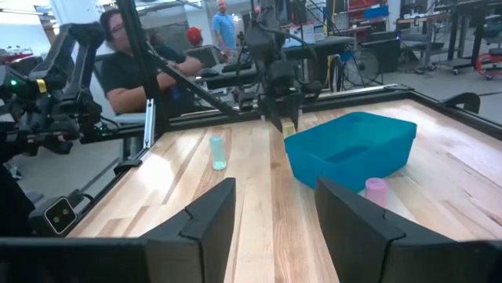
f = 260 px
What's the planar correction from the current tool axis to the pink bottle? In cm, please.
right by 12.6, down by 9.4

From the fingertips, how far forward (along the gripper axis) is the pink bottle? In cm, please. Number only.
14.9

